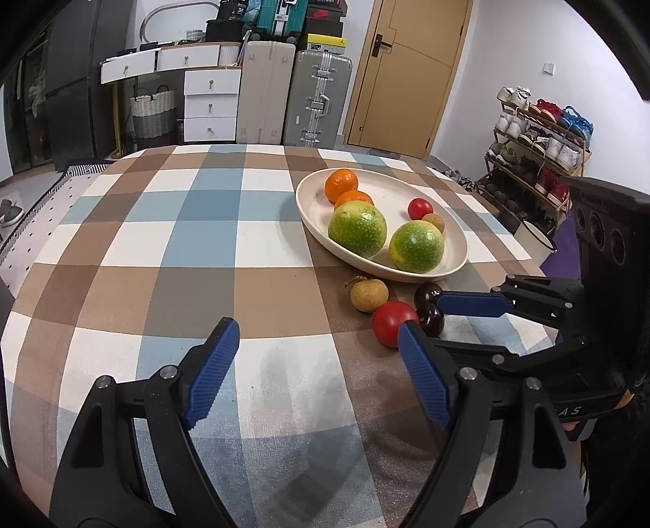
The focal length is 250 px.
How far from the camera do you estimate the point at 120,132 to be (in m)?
1.191

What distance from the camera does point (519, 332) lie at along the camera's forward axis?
190 mm

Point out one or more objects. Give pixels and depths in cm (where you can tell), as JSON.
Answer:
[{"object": "longan", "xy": [367, 295], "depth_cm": 16.9}, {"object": "white plate", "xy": [308, 202], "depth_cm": 26.5}, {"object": "red tomato", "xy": [393, 322], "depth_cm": 14.9}, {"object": "shoe rack", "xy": [536, 146]}]

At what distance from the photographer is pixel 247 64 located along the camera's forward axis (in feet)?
3.516

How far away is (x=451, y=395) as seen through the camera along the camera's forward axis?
64mm

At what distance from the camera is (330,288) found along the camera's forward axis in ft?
0.643

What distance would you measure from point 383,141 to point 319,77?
3.490ft

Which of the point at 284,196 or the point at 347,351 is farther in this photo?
the point at 284,196

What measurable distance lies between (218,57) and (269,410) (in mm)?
1594

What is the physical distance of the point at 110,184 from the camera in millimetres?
250

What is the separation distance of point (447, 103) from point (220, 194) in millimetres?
2499

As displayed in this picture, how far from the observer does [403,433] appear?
11.6cm

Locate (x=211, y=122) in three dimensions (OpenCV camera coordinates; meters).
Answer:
(-0.654, -0.815, 1.279)

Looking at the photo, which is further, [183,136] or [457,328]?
[183,136]

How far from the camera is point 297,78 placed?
46.85 inches

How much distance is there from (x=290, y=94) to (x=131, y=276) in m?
1.466

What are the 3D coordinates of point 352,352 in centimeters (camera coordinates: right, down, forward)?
(2.3, 6.5, 15.6)

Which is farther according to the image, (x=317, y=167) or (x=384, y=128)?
(x=384, y=128)
